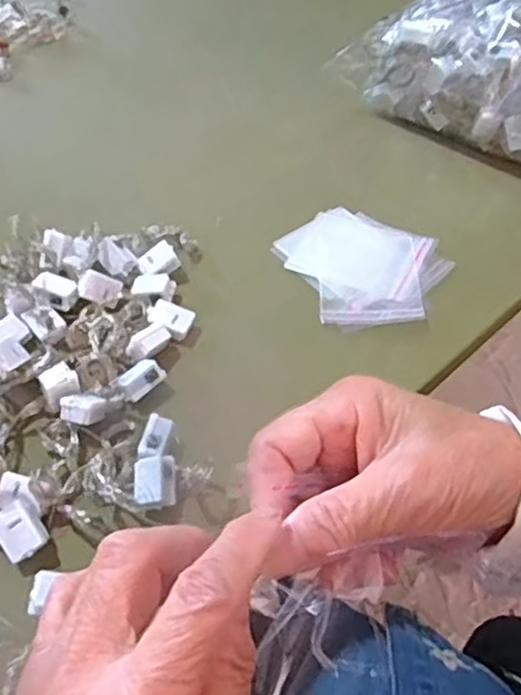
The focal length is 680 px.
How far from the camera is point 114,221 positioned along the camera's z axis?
0.521 metres

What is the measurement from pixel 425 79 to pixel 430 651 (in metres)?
0.427

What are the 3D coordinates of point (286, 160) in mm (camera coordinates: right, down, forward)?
(23, -151, 559)

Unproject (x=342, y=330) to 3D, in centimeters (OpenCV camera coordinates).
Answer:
(5.4, -1.1, 44.3)

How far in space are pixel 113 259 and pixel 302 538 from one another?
11.66 inches

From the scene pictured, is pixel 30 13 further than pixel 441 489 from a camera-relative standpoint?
Yes

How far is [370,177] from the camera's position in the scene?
0.544 metres

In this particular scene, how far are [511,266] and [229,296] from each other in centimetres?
20.5

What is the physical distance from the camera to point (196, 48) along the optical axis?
0.662 metres

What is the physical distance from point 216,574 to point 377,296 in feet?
1.004

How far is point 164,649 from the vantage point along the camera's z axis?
0.564 ft

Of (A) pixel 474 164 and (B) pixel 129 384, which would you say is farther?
(A) pixel 474 164

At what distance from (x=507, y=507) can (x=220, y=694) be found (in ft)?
0.360

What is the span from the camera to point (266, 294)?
1.522 ft

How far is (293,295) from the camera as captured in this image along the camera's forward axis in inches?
18.14

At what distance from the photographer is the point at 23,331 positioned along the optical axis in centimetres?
42.3

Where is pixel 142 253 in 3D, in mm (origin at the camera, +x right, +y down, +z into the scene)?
(-79, -64, 477)

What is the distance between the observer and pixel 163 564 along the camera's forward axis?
0.199 meters

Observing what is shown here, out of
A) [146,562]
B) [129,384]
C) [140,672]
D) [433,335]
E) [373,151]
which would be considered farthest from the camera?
[373,151]

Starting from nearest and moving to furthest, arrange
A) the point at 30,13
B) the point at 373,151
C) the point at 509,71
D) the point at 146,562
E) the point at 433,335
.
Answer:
1. the point at 146,562
2. the point at 433,335
3. the point at 509,71
4. the point at 373,151
5. the point at 30,13

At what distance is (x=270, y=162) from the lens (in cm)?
55.8

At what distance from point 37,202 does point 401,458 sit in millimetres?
414

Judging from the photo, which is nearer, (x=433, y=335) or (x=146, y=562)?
(x=146, y=562)
